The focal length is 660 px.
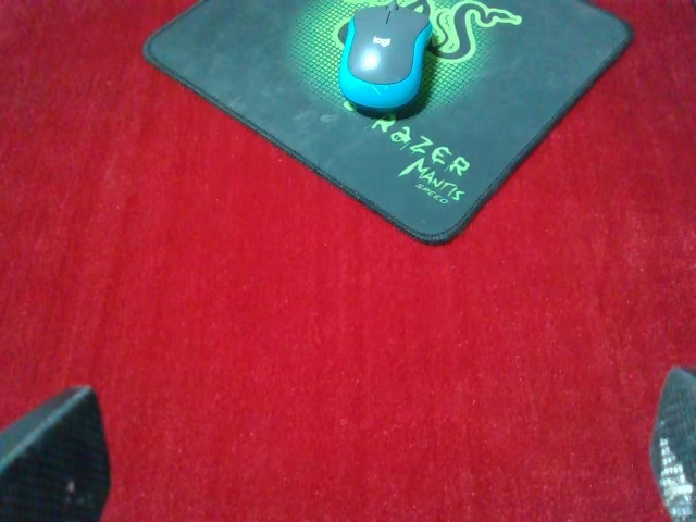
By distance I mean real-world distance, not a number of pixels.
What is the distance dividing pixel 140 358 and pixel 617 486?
301mm

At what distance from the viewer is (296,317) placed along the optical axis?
1.230 ft

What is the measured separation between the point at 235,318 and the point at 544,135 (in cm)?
23.2

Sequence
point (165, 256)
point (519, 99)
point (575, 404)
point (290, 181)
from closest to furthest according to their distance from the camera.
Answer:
point (575, 404), point (165, 256), point (290, 181), point (519, 99)

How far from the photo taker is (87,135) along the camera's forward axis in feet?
1.457

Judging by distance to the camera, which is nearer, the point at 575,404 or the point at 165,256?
the point at 575,404

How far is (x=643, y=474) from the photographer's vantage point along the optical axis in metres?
0.101

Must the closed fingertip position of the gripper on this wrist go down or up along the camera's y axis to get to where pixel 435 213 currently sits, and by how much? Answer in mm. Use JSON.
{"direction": "up", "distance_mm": 61}

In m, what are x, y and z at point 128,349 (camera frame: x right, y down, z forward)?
(-0.125, 0.047, 0.367)

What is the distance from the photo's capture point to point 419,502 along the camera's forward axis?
32.6 centimetres

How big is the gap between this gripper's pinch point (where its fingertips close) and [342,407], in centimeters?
23.0

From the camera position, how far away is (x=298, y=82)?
462 mm

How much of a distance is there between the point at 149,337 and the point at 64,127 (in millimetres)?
174

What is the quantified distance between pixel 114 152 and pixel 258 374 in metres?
0.187

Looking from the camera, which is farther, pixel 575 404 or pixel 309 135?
pixel 309 135

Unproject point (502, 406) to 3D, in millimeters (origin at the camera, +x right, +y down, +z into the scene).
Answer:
(78, 74, 348)

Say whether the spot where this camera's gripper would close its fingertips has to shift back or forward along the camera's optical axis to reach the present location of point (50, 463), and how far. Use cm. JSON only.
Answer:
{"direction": "back", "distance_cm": 3.1}

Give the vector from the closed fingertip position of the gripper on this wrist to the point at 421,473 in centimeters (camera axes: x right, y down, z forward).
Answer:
(3.0, 7.5, 20.8)

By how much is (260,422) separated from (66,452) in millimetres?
255

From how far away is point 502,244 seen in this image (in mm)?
396

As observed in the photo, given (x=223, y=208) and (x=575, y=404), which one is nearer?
(x=575, y=404)

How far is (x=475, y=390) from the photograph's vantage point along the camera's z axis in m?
0.352

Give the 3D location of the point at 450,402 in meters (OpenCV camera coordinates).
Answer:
(0.051, 0.073, 0.349)

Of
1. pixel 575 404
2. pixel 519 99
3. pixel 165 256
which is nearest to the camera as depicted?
pixel 575 404

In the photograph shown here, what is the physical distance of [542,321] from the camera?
14.60 inches

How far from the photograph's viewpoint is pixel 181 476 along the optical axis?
330 millimetres

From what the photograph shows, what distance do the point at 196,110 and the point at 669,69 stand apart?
0.330 metres
